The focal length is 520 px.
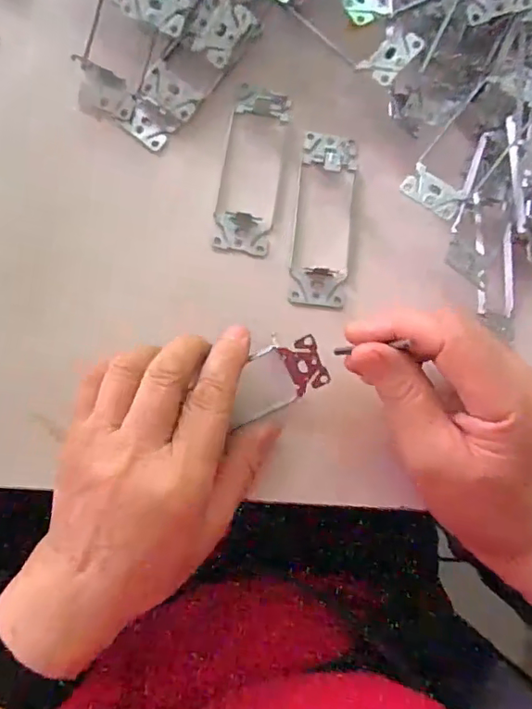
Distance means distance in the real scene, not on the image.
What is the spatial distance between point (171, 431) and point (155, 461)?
0.017 metres

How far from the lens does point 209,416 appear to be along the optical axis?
25.1 cm

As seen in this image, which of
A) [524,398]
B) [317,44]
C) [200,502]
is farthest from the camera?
[317,44]

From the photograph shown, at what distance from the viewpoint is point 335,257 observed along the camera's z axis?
0.310 metres

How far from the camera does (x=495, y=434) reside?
0.751ft

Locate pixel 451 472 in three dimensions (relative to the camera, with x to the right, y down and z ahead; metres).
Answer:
(0.086, 0.055, 0.241)

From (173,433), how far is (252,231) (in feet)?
0.427

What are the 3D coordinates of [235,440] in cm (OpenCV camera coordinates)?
(-1.6, 4.7, 28.3)

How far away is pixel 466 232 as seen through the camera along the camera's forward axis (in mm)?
292

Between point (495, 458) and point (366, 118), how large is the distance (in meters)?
0.218

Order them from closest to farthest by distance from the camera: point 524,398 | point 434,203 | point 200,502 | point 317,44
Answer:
point 524,398 < point 200,502 < point 434,203 < point 317,44

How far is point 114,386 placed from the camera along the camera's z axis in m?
0.249

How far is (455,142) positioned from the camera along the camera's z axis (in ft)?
1.048

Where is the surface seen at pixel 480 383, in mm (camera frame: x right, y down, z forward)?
(94, 13, 227)

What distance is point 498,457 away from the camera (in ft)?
0.757

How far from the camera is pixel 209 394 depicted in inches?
10.02

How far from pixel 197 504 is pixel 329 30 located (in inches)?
11.28

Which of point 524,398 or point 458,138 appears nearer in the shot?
point 524,398

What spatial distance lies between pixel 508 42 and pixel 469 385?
0.204 m

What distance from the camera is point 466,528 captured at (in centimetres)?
25.8

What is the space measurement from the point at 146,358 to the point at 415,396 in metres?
0.129

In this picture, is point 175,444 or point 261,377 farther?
point 261,377
